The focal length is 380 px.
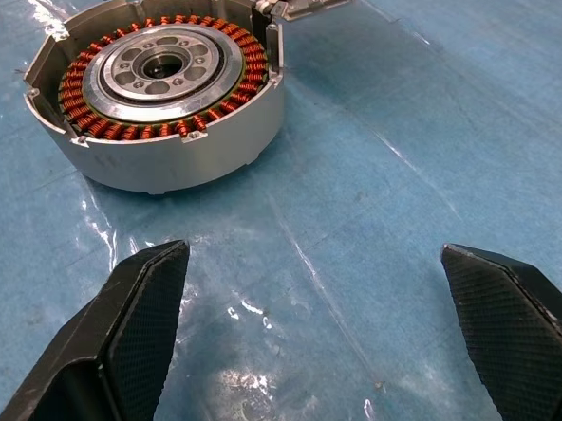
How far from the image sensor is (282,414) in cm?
9.9

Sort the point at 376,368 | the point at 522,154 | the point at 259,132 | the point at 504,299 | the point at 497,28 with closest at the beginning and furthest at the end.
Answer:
the point at 504,299, the point at 376,368, the point at 259,132, the point at 522,154, the point at 497,28

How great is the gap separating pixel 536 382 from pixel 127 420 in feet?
0.231

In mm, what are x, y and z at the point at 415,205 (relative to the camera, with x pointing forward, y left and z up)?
(136, -48, 2)

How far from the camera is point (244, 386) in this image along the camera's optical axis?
103 mm

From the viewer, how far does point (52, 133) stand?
0.383 feet

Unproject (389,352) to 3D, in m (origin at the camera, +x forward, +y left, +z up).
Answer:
(0.108, -0.031, -0.041)

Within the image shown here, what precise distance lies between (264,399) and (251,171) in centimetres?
8.1

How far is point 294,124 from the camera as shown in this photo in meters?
0.161

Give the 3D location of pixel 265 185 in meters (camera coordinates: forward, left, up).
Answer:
(0.142, 0.006, 0.009)

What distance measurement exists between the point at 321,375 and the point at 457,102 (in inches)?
5.14

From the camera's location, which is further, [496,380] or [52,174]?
[52,174]

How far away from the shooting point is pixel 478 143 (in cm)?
15.3

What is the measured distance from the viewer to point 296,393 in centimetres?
10.2

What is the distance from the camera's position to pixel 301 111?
0.545 ft

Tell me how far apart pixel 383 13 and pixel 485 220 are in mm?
139

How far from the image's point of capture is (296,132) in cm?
15.9

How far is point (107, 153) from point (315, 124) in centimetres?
8.5

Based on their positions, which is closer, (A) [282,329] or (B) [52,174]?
(A) [282,329]

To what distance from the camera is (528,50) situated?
18.8 cm

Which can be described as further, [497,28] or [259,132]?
[497,28]

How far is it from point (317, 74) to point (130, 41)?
84mm

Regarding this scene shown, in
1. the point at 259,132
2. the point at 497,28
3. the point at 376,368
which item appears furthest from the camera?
the point at 497,28
